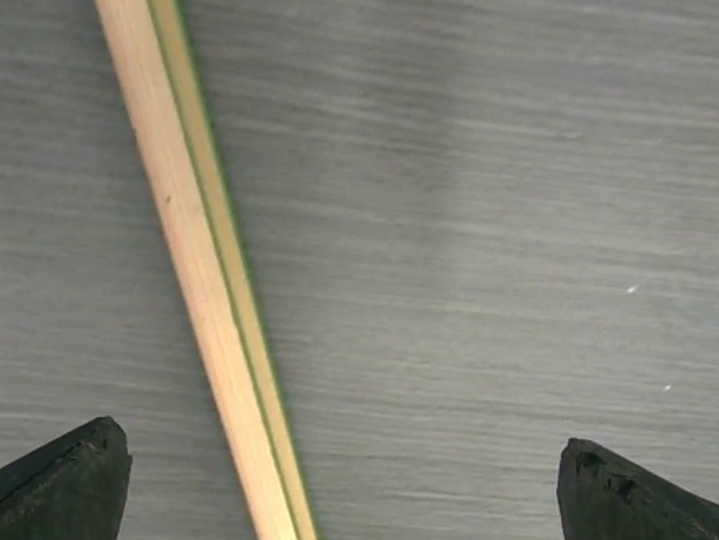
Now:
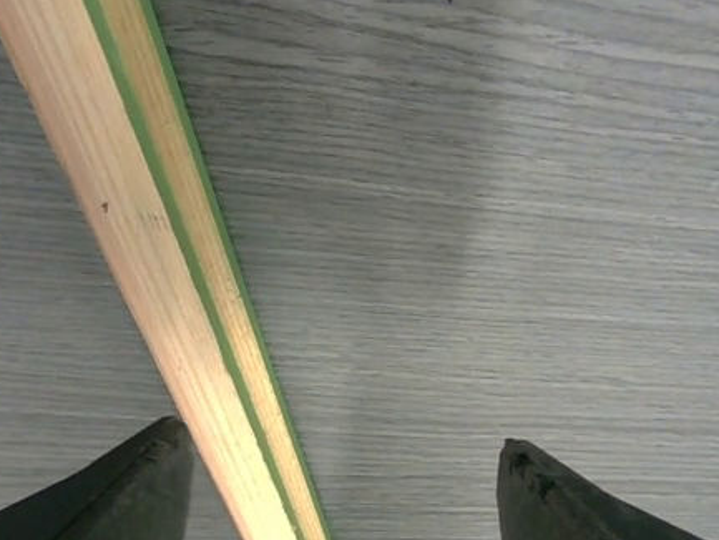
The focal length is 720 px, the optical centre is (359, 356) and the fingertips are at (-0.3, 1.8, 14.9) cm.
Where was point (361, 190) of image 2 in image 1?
[343, 204]
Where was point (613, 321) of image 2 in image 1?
[511, 316]
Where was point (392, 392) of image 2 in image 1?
[352, 373]
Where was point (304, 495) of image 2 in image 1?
[294, 473]
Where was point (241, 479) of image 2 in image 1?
[250, 452]
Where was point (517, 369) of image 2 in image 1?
[444, 356]
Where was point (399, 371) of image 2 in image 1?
[357, 354]
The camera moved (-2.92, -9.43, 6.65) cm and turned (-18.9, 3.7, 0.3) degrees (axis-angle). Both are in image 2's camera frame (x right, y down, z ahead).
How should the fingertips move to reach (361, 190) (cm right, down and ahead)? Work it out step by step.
In image 1: (343, 204)
Lens distortion: small
With the camera's turn undone = (343, 204) rotated by (18.9, -3.7, -0.3) degrees = (289, -75)
Parallax in y = -75 - 190 = -265 px
Pixels from centre = -75 - 356 = -431 px
Depth = (focal length * move down - pixels from centre * move ahead) / parallax = (720 * (-9.43) - (-431) * 6.65) / (-265) = (-6789.6 - (-2866.15)) / (-265) = -3923.45 / (-265) = 14.8 cm
Right of the camera = (x - centre x) * depth / focal length = (361 - 359) * 14.8 / 720 = 0.0 cm
Down from the camera = (y - centre y) * depth / focal length = (190 - 356) * 14.8 / 720 = -3.4 cm
Offset = (right, down, depth) - fingertips = (0.0, -3.4, 14.8) - (-0.3, 1.8, 14.9) = (0.3, -5.2, -0.1) cm
Between the fingers? no
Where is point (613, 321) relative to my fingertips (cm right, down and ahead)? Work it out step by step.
In image 1: (511, 316)
Lens distortion: small
With the camera's turn undone = (511, 316) rotated by (18.9, -3.7, -0.3) degrees = (471, 65)
Parallax in y = 65 - 321 = -256 px
Pixels from centre = 65 - 356 = -291 px
Depth = (focal length * move down - pixels from centre * move ahead) / parallax = (720 * (-9.43) - (-291) * 6.65) / (-256) = (-6789.6 - (-1935.15)) / (-256) = -4854.45 / (-256) = 19.0 cm
Right of the camera = (x - centre x) * depth / focal length = (613 - 359) * 19.0 / 720 = 6.7 cm
Down from the camera = (y - centre y) * depth / focal length = (321 - 356) * 19.0 / 720 = -0.9 cm
Offset = (right, down, depth) - fingertips = (6.7, -0.9, 19.0) - (-0.3, 1.8, 14.9) = (7.0, -2.7, 4.1) cm
Between the fingers? no
